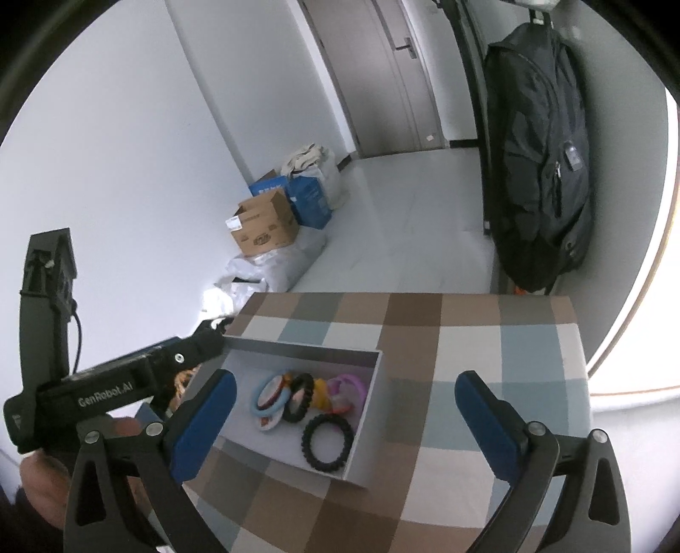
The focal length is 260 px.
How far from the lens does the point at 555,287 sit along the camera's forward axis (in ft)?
1.369

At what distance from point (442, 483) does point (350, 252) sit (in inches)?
43.28

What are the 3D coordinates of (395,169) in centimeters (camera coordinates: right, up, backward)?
(37.9, 97.5, -184.1)

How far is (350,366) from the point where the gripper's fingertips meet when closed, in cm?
9.0

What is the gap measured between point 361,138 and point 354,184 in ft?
2.515

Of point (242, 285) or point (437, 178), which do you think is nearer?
point (242, 285)

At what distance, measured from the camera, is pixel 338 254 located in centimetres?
121.0

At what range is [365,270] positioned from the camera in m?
1.067

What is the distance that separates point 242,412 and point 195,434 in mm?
214

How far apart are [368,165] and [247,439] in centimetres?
230.4

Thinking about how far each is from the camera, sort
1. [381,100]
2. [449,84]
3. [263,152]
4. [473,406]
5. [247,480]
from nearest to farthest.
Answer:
[473,406] → [247,480] → [263,152] → [449,84] → [381,100]

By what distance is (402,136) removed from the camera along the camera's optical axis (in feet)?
6.699

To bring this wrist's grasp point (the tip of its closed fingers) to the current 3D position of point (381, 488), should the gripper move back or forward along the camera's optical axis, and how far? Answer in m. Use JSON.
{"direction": "forward", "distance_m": 0.034}

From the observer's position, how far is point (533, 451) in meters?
0.050

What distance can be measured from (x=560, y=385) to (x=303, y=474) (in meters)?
0.239

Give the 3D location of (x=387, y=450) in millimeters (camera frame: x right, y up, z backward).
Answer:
(33, -126, -186)

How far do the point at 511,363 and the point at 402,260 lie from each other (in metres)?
0.872

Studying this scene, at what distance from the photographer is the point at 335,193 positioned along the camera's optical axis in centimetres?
153.4

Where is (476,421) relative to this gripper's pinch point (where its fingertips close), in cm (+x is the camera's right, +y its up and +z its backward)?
(4.6, -0.9, 4.9)

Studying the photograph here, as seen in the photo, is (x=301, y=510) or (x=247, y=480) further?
(x=247, y=480)

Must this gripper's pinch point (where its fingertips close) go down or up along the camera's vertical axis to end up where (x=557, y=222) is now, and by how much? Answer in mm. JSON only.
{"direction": "up", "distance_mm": 144}

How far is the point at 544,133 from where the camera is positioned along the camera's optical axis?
0.684ft

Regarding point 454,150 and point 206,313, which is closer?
point 206,313

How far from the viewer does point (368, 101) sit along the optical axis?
6.174 feet

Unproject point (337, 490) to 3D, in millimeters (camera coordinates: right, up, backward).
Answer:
(-8, -158, -171)

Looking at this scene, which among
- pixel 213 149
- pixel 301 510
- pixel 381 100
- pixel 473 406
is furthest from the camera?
pixel 381 100

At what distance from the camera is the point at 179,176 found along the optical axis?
0.879 metres
